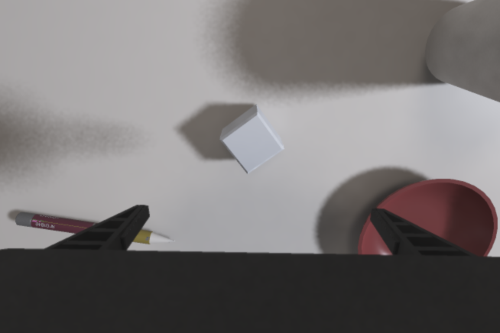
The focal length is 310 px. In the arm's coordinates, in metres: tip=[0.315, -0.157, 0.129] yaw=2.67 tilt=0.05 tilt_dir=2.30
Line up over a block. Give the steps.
Block: at (251, 139)
Where the gripper would land: (255, 151)
Offset right in the picture ≈ -0.002 m
Offset up in the picture ≈ 0.009 m
Picture right, in the arm's axes = (cos(yaw), sin(yaw)) = (cos(2.67), sin(2.67)) = (-0.891, 0.454)
Picture up, in the arm's axes = (-sin(yaw), cos(yaw)) = (-0.454, -0.891)
Move = offset right · picture right + offset up · picture up = -0.002 · (-0.891, 0.454) + 0.009 · (-0.454, -0.891) = (-0.002, -0.009) m
Goal = tip + move = (0.315, -0.157) + (-0.002, -0.009) = (0.313, -0.166) m
Length of the move = √((-0.002)² + (-0.009)²) = 0.009 m
Already lined up (within 0.02 m)? 0.009 < 0.02, so yes
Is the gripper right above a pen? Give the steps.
Pen: at (77, 227)
Where the gripper would land: (255, 151)
Offset right in the picture ≈ -0.141 m
Offset up in the picture ≈ -0.070 m
Picture right, in the arm's axes = (cos(yaw), sin(yaw)) = (cos(2.67), sin(2.67)) = (-0.891, 0.454)
Picture up, in the arm's axes = (-sin(yaw), cos(yaw)) = (-0.454, -0.891)
Move = offset right · picture right + offset up · picture up = -0.141 · (-0.891, 0.454) + (-0.070) · (-0.454, -0.891) = (0.157, -0.002) m
Goal = tip + move = (0.315, -0.157) + (0.157, -0.002) = (0.472, -0.159) m
Length of the move = √(0.157² + (-0.002)²) = 0.157 m
Lined up (within 0.02 m)? 0.157 ≥ 0.02, so no
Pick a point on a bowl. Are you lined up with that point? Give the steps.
Bowl: at (439, 215)
Where the gripper would land: (255, 151)
Offset right in the picture ≈ 0.155 m
Offset up in the picture ≈ -0.066 m
Picture right, in the arm's axes = (cos(yaw), sin(yaw)) = (cos(2.67), sin(2.67)) = (-0.891, 0.454)
Picture up, in the arm's axes = (-sin(yaw), cos(yaw)) = (-0.454, -0.891)
Move = offset right · picture right + offset up · picture up = 0.155 · (-0.891, 0.454) + (-0.066) · (-0.454, -0.891) = (-0.108, 0.129) m
Goal = tip + move = (0.315, -0.157) + (-0.108, 0.129) = (0.207, -0.028) m
Length of the move = √((-0.108)² + 0.129²) = 0.168 m
Lined up (within 0.02 m)? 0.168 ≥ 0.02, so no
